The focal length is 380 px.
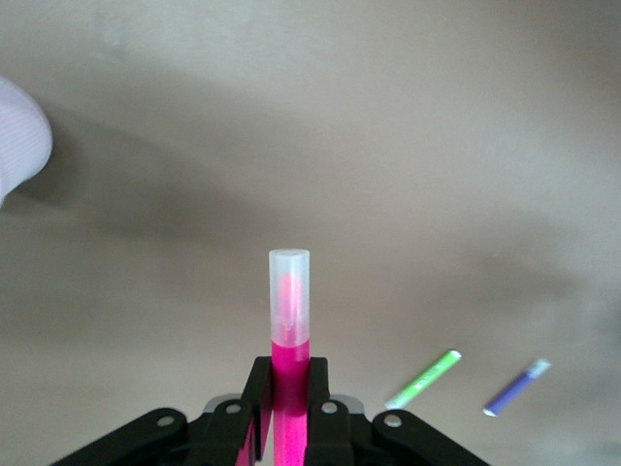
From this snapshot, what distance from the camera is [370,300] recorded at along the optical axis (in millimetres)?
458

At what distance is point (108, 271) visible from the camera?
35.4 centimetres

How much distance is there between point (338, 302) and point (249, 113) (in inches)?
9.31

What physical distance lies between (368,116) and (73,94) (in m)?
0.245

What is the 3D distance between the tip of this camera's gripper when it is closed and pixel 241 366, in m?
0.311

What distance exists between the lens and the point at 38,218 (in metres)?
0.317

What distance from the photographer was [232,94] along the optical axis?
1.030ft

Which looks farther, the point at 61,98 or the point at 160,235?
the point at 160,235

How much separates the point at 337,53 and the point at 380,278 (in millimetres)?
249

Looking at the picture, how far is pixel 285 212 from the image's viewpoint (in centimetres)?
37.6

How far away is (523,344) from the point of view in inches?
23.08

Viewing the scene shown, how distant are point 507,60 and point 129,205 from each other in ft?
1.262

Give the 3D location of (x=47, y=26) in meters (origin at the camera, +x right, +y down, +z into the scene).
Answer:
(-0.187, -0.148, 0.263)

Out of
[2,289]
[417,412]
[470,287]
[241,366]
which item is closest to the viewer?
[2,289]

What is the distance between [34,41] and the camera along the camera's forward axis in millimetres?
264

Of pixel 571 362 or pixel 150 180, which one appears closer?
pixel 150 180

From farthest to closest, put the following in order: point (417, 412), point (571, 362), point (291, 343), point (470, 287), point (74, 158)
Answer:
point (571, 362), point (417, 412), point (470, 287), point (74, 158), point (291, 343)

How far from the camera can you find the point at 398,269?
448 millimetres

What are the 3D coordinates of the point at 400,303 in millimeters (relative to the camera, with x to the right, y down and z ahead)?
(109, 83, 474)

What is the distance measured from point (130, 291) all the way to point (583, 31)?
0.521 metres

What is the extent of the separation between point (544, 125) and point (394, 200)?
0.189m

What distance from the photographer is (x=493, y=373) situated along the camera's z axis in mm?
599

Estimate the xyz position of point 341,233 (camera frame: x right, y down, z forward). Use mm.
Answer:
(29, -4, 404)

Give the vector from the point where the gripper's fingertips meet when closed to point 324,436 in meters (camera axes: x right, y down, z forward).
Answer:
(0.013, -0.009, -0.064)

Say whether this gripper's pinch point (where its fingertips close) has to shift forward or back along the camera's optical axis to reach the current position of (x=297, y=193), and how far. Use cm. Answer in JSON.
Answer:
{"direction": "forward", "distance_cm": 20.6}

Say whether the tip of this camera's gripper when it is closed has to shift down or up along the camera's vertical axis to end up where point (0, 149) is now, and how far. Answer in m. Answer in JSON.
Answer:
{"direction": "up", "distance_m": 0.114}

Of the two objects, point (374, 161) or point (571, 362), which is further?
point (571, 362)
